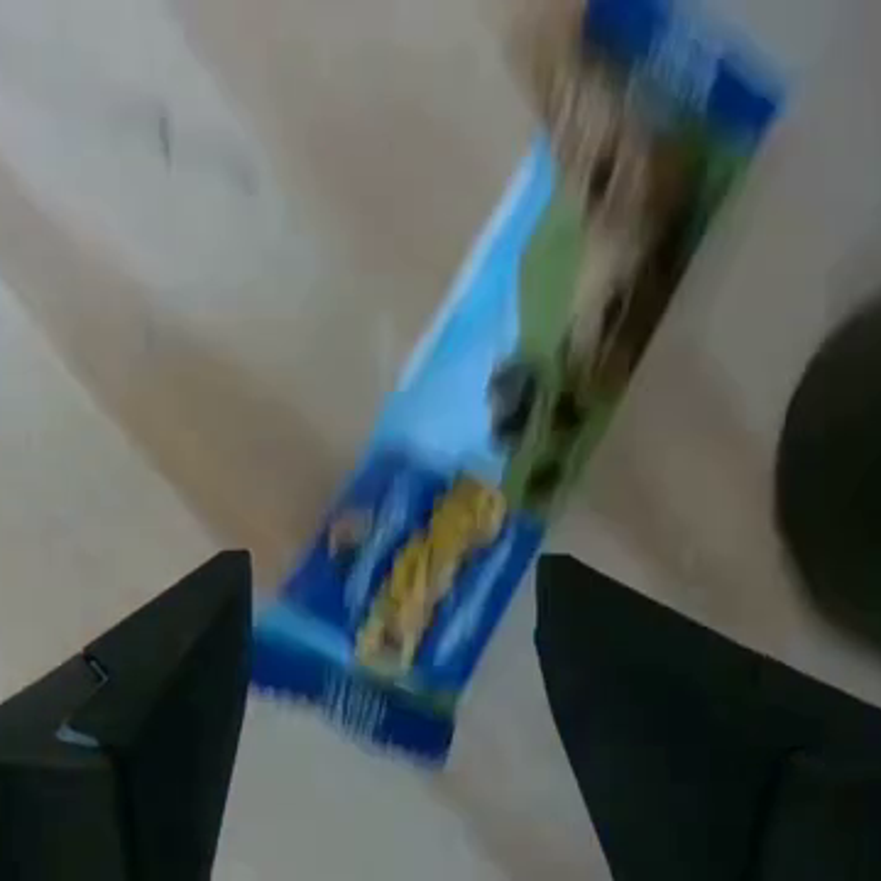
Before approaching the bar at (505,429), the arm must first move 1.9 centimetres right and 1.5 centimetres up.
